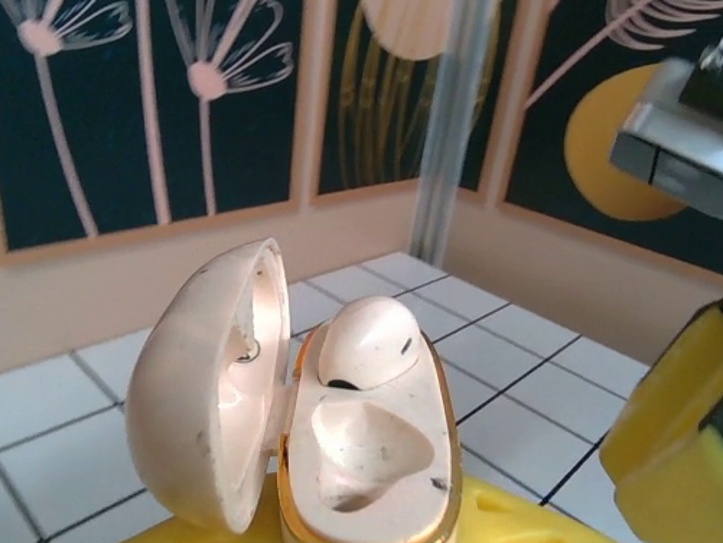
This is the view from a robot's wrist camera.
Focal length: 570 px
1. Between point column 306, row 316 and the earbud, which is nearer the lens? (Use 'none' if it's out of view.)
The earbud.
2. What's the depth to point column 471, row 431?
0.509 m.
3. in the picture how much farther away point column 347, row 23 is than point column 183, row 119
0.107 m.
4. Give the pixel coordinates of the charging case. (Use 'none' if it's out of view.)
column 367, row 474
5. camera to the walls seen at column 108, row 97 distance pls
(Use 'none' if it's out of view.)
0.482 m.
